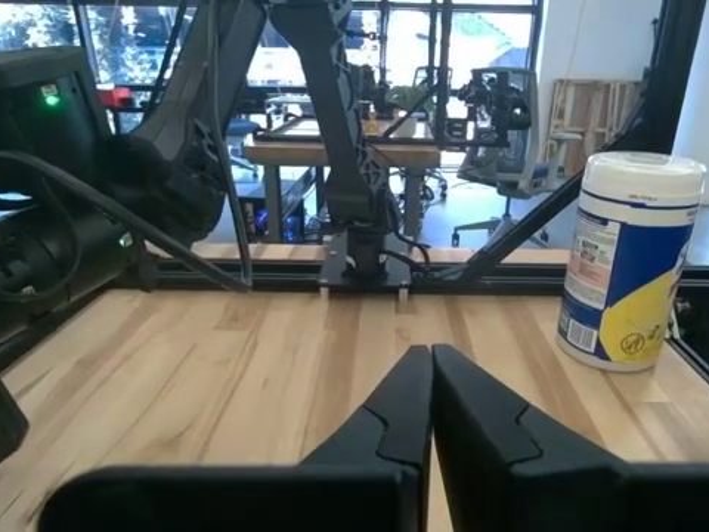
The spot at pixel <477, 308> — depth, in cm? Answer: 62.4 cm or so.
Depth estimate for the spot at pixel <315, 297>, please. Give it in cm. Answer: About 65.9 cm from the camera.
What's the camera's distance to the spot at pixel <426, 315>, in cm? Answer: Approximately 60.5 cm.
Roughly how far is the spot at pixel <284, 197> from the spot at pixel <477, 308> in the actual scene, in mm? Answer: Around 1767 mm, point to point.
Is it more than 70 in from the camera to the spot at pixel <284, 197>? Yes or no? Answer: yes
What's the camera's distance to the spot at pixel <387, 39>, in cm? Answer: It's 362.9 cm away.
